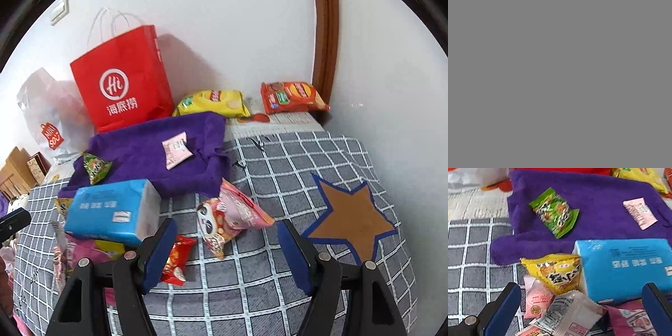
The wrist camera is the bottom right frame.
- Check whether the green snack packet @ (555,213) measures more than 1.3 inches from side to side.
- Yes.
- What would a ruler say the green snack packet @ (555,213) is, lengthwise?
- 3.1 inches.
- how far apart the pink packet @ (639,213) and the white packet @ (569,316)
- 10.6 inches.
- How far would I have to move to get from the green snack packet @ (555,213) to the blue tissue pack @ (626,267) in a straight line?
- 5.5 inches.
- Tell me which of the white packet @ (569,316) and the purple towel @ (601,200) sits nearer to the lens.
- The white packet.
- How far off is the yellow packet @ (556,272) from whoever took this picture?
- 7.3 inches.
